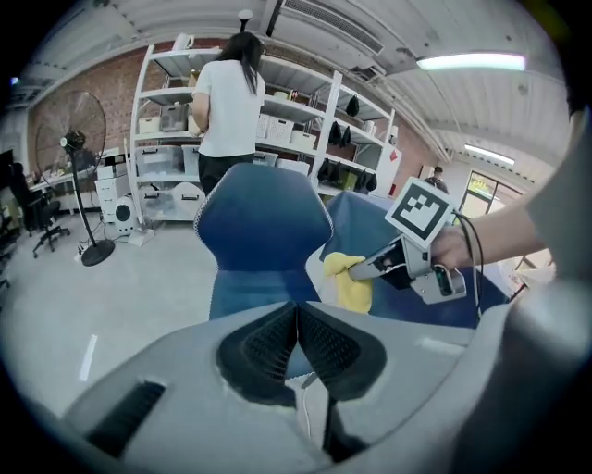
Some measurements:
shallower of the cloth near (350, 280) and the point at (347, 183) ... The cloth near (350, 280).
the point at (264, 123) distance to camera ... 113 cm.
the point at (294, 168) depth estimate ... 141 cm.
